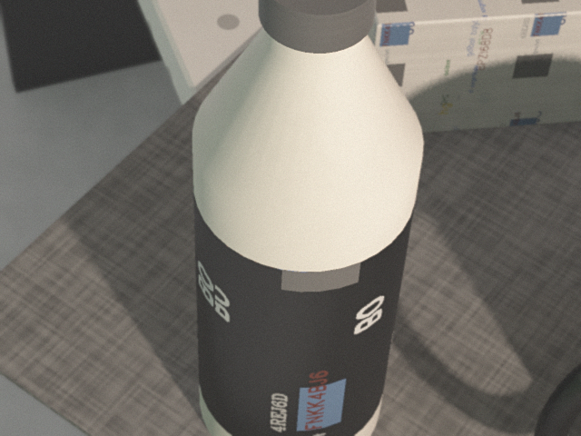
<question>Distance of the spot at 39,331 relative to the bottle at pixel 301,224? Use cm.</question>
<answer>17.7 centimetres</answer>
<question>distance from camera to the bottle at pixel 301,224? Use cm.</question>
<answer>37.3 centimetres</answer>
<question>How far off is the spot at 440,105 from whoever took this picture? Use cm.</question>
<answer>57.2 centimetres</answer>
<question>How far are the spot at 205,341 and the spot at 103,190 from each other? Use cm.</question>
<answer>13.1 centimetres</answer>
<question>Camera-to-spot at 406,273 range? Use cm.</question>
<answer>53.9 centimetres</answer>
